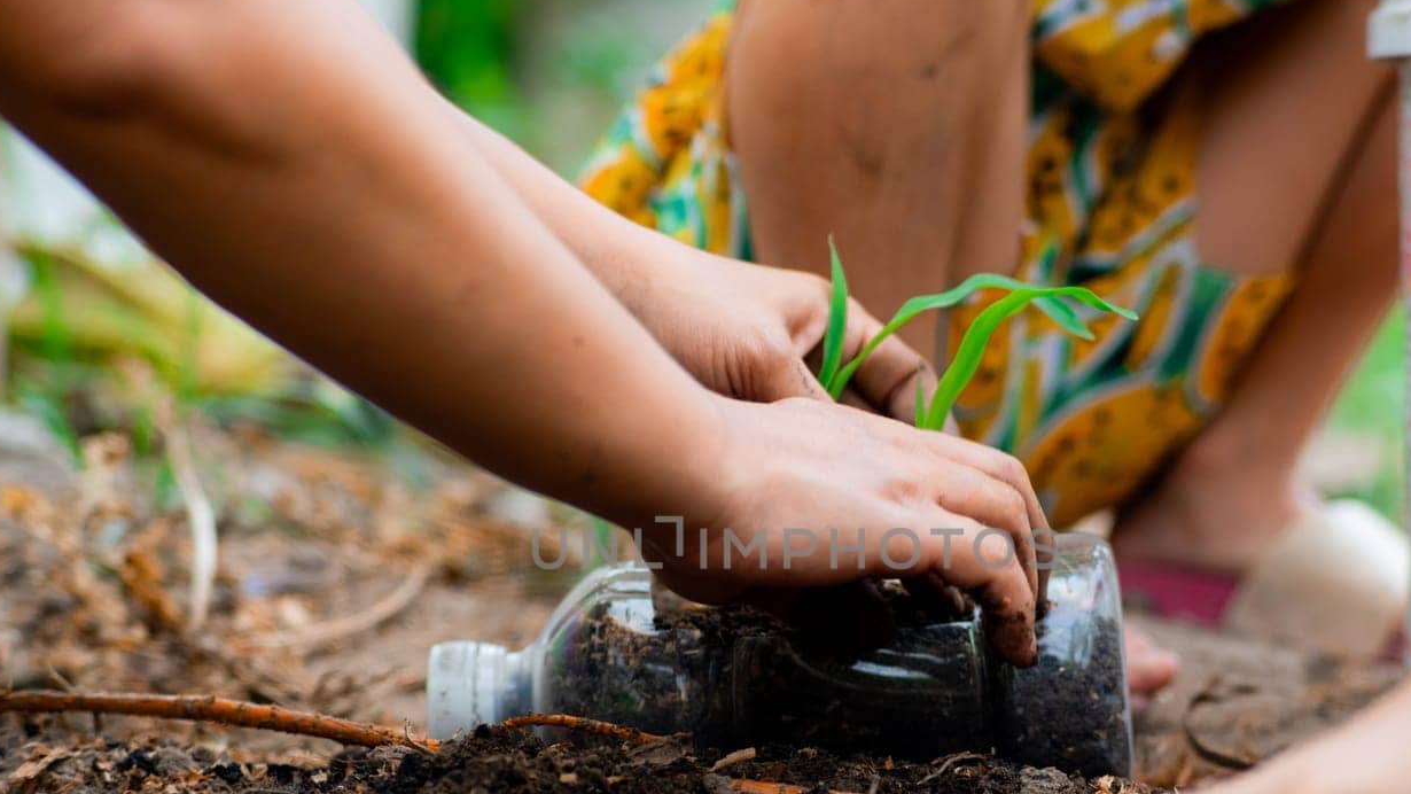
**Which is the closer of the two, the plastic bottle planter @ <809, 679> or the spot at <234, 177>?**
The spot at <234, 177>.

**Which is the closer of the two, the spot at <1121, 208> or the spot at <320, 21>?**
The spot at <320, 21>.

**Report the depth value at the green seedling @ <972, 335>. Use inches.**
29.8 in.

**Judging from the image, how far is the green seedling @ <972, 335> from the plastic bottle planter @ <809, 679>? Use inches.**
4.5 in.

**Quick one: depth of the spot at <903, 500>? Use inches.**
26.3 in.

